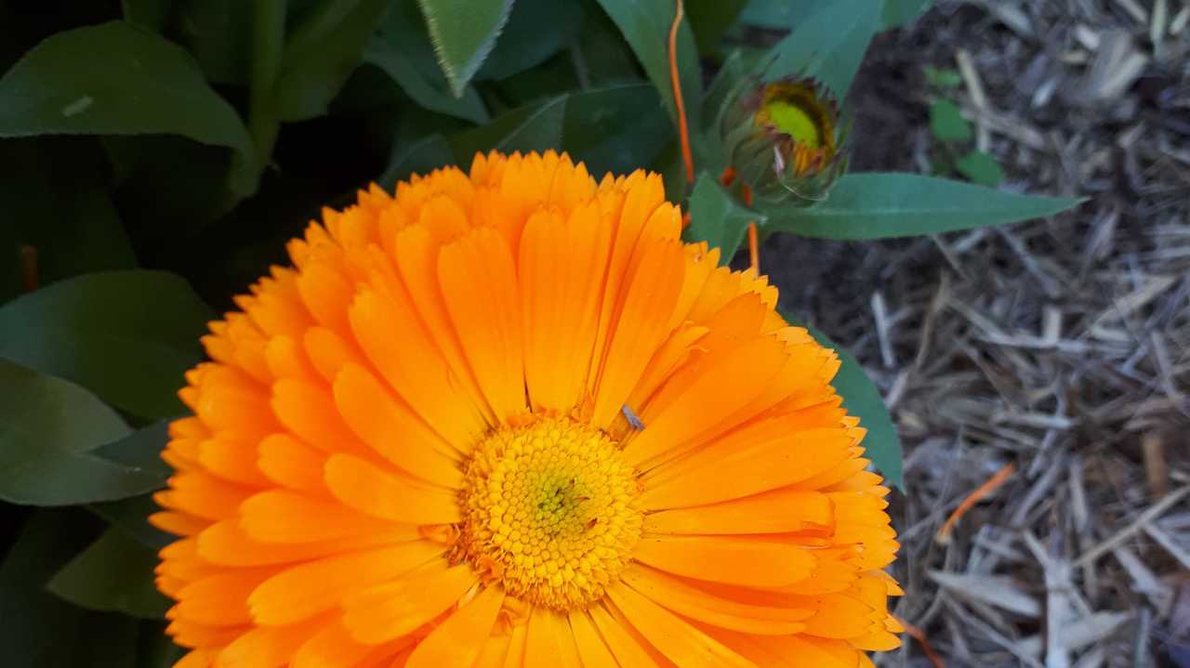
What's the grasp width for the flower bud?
1.4 centimetres.
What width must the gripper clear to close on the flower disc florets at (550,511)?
2.0 centimetres.
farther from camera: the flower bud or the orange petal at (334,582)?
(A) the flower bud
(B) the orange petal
(A)
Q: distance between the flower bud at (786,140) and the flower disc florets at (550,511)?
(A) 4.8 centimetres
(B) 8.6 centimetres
(A)
